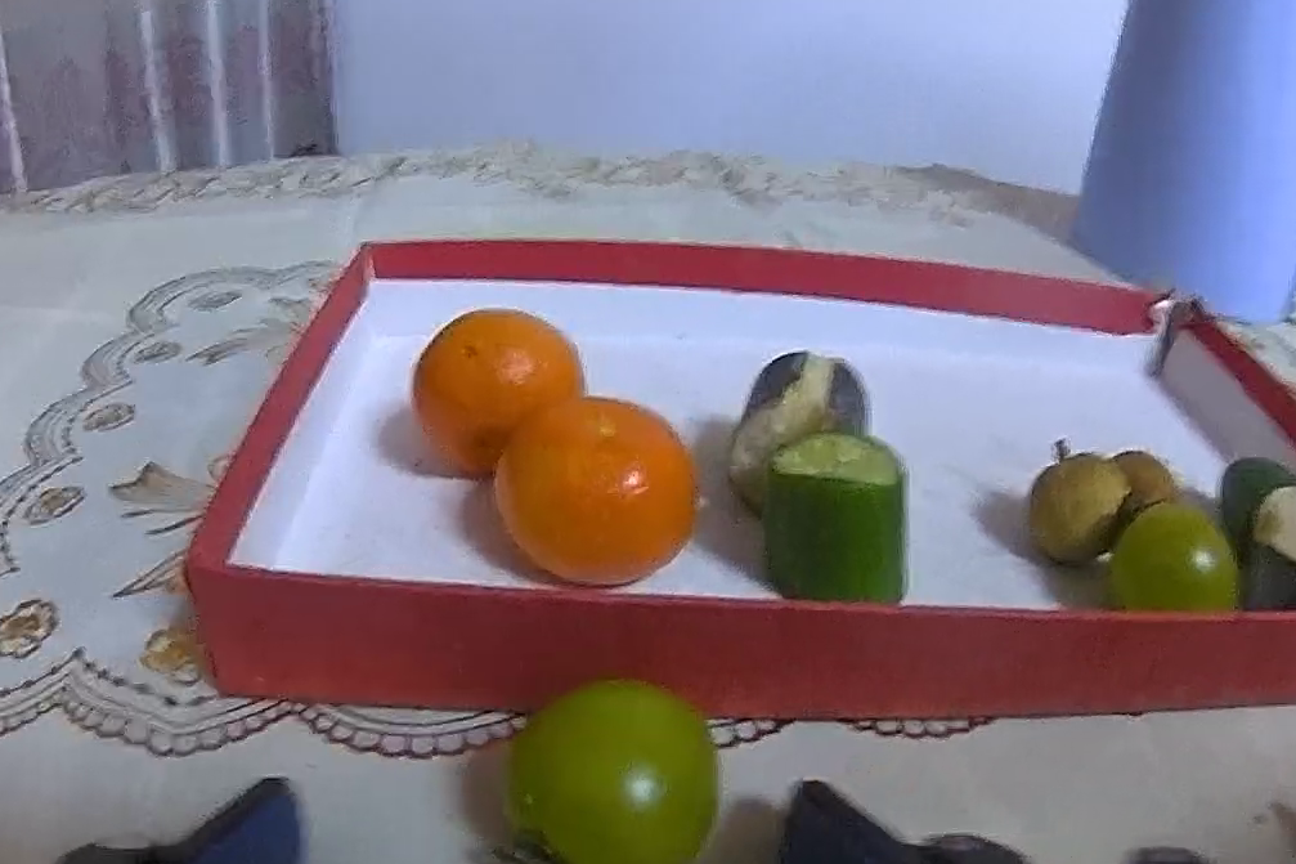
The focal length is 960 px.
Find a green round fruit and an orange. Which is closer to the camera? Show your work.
Green round fruit: pixel (615, 770), depth ≈ 14.1 cm
Orange: pixel (593, 486), depth ≈ 20.1 cm
Compare the depths: 14.1 < 20.1
Closer: green round fruit
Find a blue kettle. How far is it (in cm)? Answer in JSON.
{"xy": [1209, 166], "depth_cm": 40.3}
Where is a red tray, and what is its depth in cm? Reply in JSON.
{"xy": [358, 590], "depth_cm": 16.8}
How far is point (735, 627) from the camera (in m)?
0.169
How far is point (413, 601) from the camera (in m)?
0.169
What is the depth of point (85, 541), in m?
0.233
